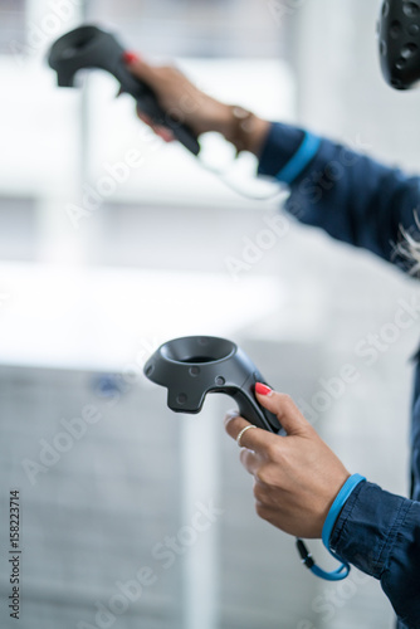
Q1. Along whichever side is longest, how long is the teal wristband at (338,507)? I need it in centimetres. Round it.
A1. 7 centimetres

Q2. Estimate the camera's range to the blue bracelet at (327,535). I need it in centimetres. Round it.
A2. 96 centimetres

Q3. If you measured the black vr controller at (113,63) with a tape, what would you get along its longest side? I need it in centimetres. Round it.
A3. 20 centimetres

